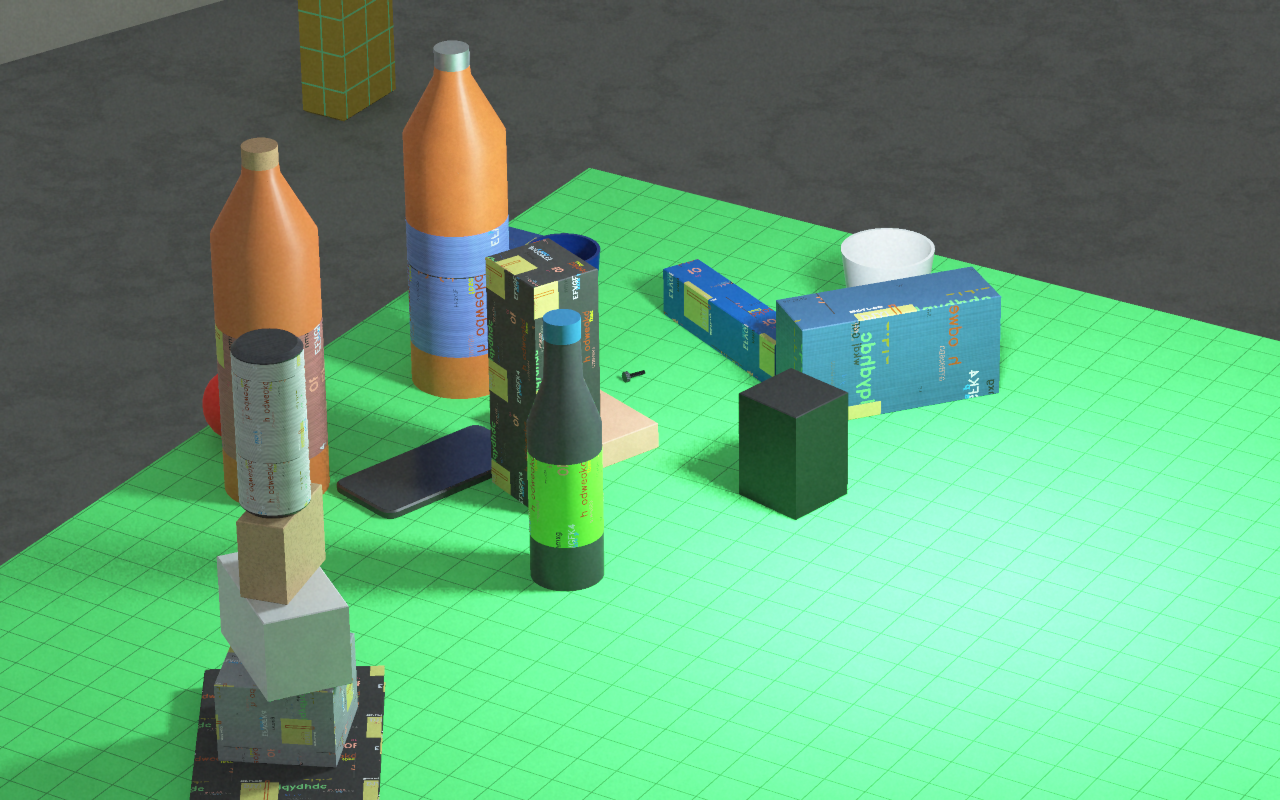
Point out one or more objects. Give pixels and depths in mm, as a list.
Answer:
- box (722,316): 4270 mm

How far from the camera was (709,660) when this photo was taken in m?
3.82

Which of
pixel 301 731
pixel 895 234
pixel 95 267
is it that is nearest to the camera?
pixel 301 731

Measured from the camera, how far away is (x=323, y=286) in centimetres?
620.2

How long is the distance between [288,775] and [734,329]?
0.78 metres

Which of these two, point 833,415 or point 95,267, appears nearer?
point 833,415

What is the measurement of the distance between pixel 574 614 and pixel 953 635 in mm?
302

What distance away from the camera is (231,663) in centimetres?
366.7

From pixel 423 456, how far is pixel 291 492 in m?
0.54

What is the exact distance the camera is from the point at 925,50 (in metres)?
6.84

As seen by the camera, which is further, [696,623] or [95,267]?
[95,267]

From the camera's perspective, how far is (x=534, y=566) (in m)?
3.93

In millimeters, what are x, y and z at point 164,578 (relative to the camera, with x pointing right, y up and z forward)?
(-384, -144, 3950)

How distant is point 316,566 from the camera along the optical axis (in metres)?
3.65

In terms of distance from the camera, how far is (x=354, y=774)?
11.977 feet

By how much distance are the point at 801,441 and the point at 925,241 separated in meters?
0.35

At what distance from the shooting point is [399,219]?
6.38m

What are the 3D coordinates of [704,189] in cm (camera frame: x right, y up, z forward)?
(8.5, 27.8, 644.6)
